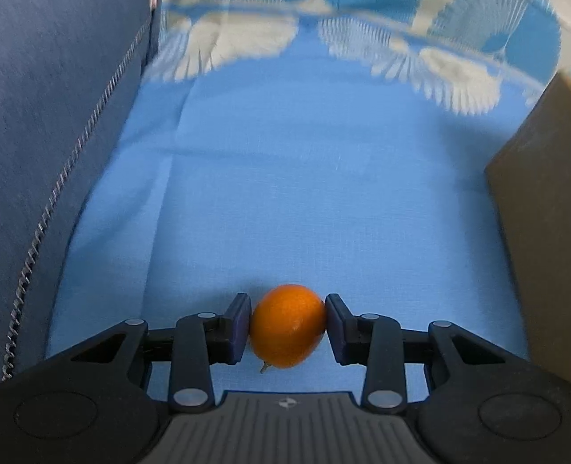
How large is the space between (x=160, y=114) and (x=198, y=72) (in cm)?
7.5

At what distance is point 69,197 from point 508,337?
338mm

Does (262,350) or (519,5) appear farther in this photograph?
(519,5)

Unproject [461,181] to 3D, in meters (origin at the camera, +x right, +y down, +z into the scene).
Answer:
(0.163, -0.046, 0.273)

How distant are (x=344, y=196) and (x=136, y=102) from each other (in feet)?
0.705

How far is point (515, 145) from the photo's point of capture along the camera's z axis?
0.782ft

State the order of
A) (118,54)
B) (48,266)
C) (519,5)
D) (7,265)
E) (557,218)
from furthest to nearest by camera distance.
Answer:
(519,5)
(118,54)
(557,218)
(48,266)
(7,265)

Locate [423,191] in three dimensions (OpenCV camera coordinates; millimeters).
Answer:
(115, -33, 258)

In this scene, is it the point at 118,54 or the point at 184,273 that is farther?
the point at 118,54

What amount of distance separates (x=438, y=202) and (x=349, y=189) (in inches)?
3.19

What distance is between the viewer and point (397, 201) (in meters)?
0.250

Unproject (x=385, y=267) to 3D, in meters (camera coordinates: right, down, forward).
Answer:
(0.069, 0.025, 0.221)

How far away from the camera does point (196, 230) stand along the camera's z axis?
21.5cm

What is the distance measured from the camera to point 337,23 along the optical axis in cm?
36.3

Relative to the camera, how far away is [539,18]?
1.042 ft

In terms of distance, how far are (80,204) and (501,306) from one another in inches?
13.05

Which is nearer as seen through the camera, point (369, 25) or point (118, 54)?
point (118, 54)

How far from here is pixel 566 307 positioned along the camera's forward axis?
0.554 feet

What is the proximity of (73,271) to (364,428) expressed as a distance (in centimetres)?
20.8

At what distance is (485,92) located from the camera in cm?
35.1

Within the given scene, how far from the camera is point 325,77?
0.312 meters

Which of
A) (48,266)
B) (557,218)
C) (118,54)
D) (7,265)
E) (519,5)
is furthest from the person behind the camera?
(519,5)

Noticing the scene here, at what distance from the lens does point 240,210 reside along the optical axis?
0.743ft
